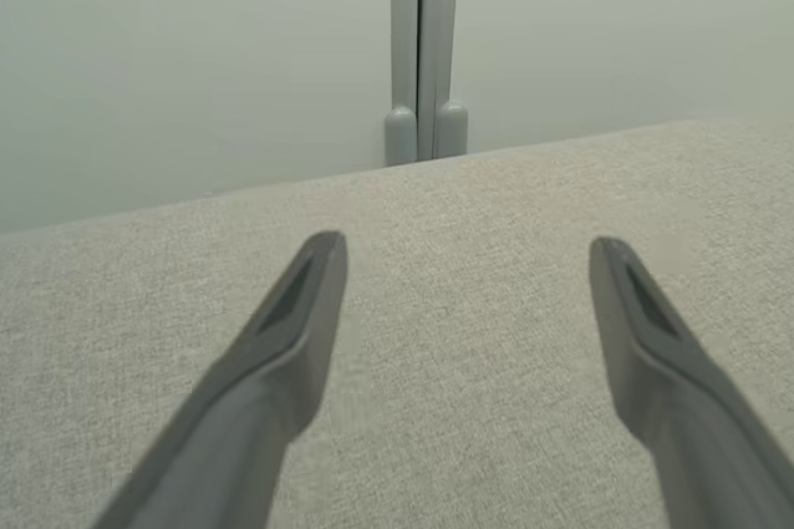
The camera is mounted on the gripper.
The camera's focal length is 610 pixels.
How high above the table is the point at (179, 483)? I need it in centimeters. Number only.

13.4

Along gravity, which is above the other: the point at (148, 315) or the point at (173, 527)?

point at (173, 527)

